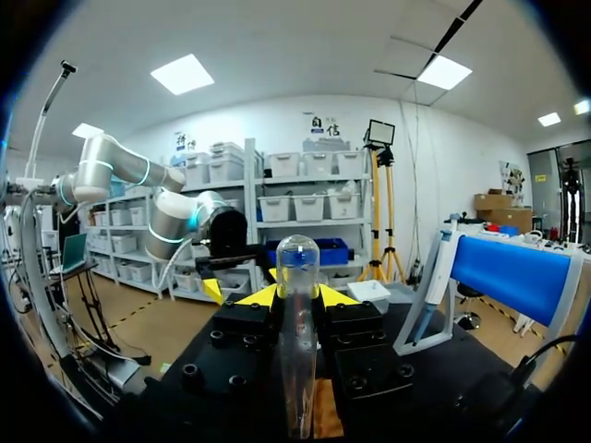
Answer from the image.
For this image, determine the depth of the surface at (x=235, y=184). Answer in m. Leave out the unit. 1.84
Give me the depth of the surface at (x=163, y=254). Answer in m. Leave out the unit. 0.38
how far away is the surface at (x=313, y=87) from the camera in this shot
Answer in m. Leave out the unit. 2.13
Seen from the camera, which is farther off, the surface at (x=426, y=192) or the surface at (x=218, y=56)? surface at (x=426, y=192)
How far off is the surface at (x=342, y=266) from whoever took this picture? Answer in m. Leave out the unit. 1.75
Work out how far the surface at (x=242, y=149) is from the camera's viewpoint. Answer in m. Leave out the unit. 2.08
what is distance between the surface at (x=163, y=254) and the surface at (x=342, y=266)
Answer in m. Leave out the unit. 1.60
